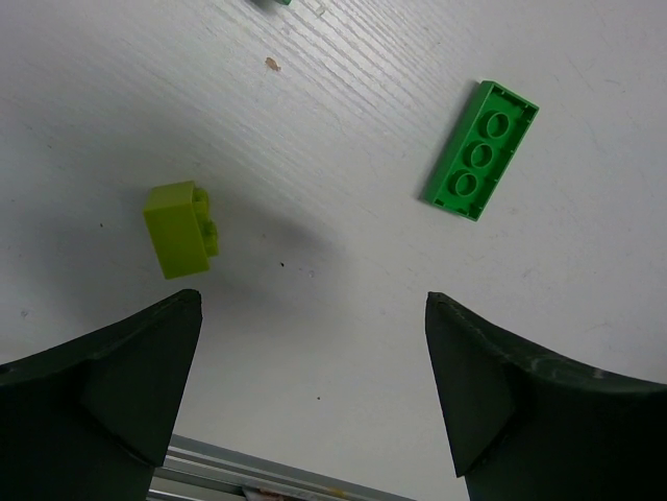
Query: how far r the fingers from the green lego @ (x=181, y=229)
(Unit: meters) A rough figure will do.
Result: 0.06 meters.
